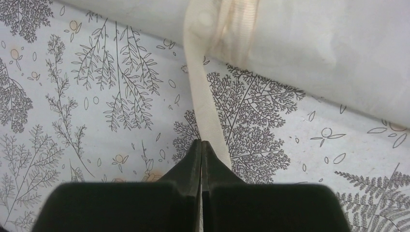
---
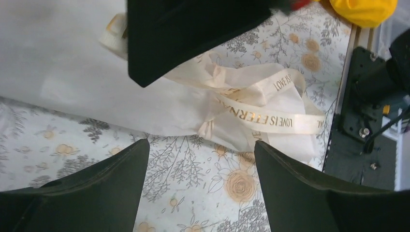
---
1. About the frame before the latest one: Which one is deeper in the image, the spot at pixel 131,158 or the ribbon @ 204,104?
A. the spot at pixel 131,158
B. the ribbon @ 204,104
A
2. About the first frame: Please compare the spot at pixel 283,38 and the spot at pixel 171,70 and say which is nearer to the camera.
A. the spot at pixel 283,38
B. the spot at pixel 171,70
A
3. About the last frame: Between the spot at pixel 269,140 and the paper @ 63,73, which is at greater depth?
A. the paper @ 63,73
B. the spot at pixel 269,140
B
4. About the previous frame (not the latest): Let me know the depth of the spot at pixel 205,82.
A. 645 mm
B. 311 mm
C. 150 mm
C
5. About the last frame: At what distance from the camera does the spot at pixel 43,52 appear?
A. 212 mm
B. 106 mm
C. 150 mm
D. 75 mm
A
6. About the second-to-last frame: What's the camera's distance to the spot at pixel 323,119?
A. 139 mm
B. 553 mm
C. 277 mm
A
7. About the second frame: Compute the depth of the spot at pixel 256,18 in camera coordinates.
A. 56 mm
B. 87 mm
B
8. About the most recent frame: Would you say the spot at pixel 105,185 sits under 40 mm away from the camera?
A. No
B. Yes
A
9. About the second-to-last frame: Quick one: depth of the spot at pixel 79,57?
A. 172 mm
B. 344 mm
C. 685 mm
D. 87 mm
A
